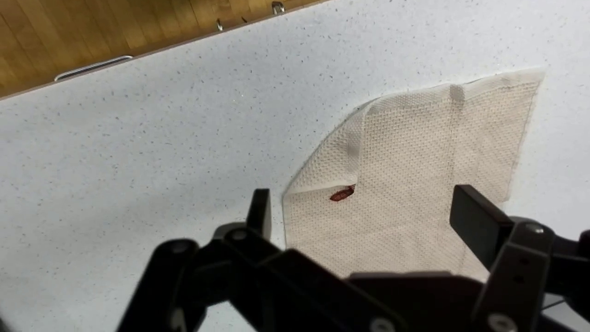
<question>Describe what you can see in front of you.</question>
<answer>A beige, textured cloth lies on a white speckled surface, with its left part folded over and a small dark red mark or tag near the fold. The black fingers of my gripper are at the bottom of the view. Beyond the edge of the surface, at the top left, there is a brown wooden floor.</answer>
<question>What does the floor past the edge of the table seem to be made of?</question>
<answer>Wood</answer>
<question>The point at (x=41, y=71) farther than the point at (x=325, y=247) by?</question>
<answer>about 23.6 inches</answer>
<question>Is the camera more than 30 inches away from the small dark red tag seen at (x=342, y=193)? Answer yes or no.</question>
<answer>no</answer>
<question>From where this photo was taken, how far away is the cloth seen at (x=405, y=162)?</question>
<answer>about 17.2 inches</answer>
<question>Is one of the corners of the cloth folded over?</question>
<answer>Yes, it is.</answer>
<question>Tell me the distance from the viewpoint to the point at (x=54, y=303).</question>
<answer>about 16.5 inches</answer>
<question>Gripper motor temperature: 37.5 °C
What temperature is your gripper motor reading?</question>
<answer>37.5 °C</answer>
